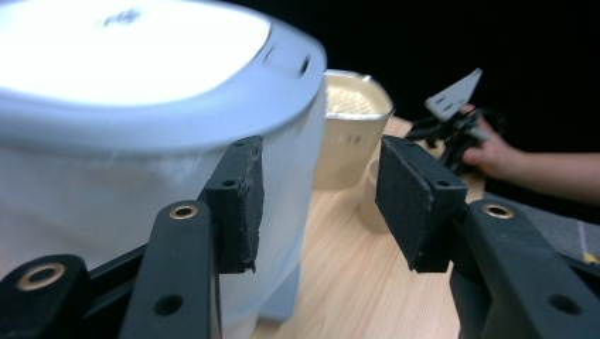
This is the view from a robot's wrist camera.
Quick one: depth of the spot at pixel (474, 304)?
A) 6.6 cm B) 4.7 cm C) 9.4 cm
A
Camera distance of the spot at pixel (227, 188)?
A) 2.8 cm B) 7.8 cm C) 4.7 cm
B
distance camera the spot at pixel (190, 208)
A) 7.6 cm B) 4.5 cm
A
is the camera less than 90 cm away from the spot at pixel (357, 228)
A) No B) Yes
B
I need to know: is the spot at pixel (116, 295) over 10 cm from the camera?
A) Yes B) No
B
